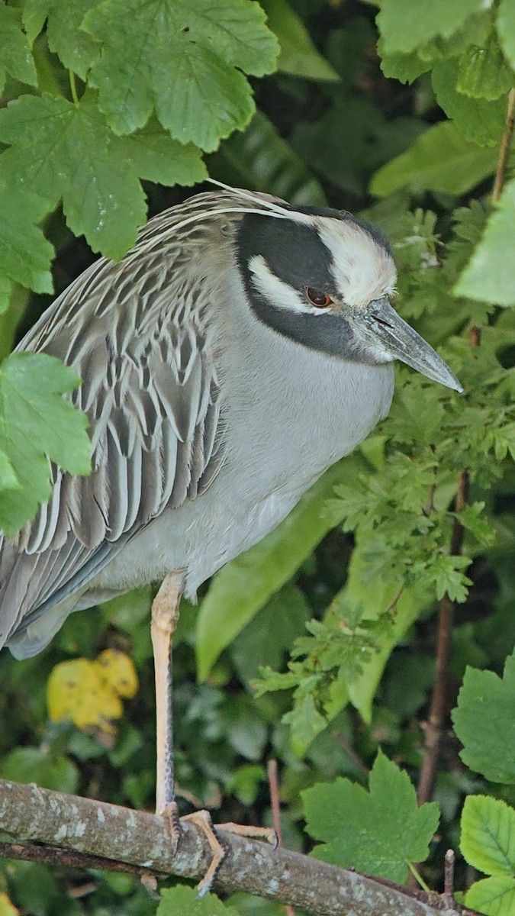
- Along the viewing direction, how far away is the green leaf at (264, 568)?
A: 36 centimeters
B: 59 centimeters
C: 96 centimeters
- C
